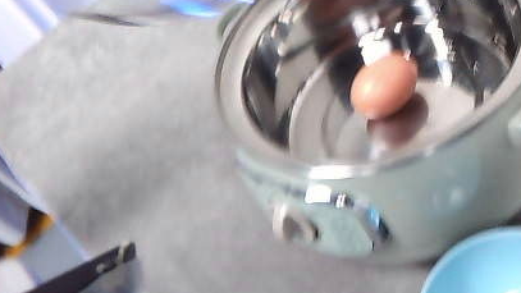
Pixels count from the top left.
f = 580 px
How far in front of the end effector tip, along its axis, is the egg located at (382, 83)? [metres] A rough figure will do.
0.31 m
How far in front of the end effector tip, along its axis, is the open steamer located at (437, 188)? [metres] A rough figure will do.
0.20 m
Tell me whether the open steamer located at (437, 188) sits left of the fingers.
no
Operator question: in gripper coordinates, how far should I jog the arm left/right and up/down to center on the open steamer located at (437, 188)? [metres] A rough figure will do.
right by 0.06 m, down by 0.08 m
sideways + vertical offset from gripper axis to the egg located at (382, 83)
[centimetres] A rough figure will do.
right by 3 cm, down by 4 cm
